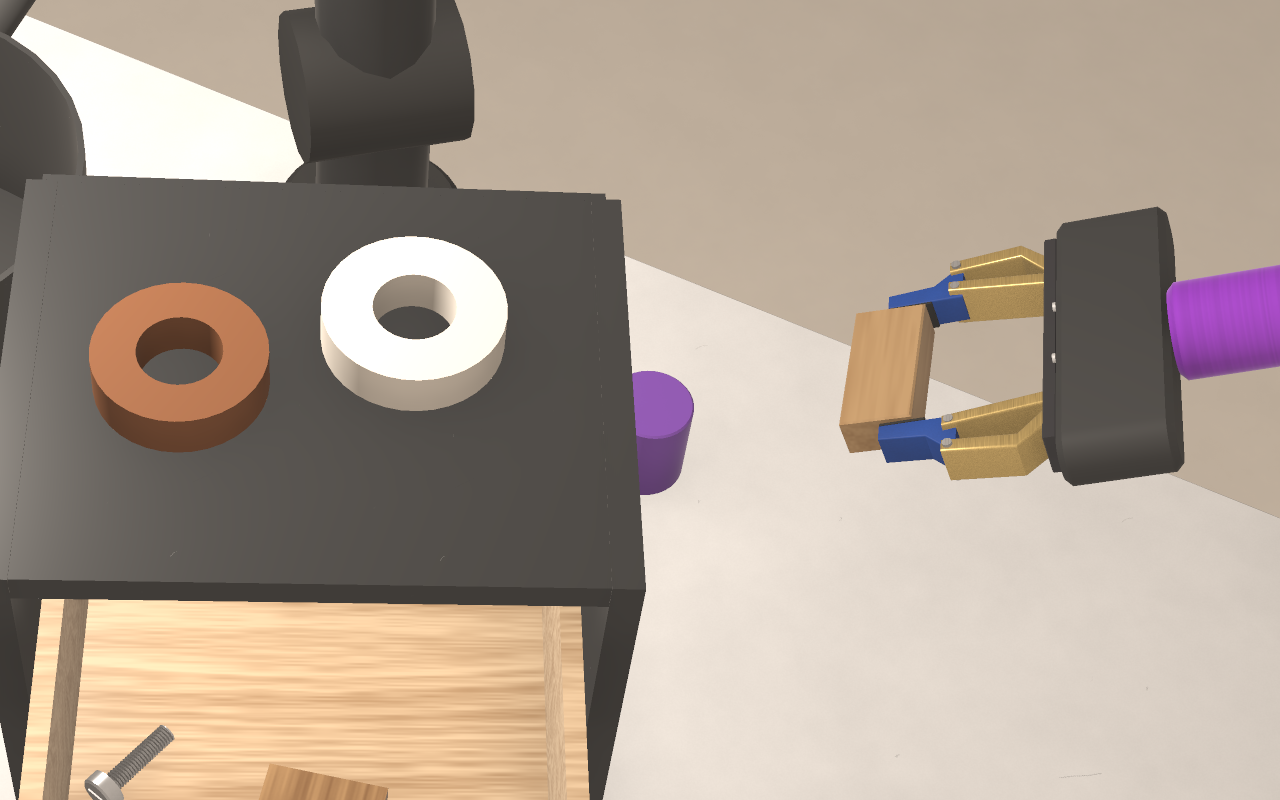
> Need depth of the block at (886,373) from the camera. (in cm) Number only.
108.9
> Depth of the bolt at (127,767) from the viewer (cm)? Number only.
89.7
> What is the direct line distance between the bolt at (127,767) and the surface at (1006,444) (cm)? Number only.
39.5
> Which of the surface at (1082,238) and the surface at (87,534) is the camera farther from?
surface at (1082,238)
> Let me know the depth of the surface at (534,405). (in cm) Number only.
90.9
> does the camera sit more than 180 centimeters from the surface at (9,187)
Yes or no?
no
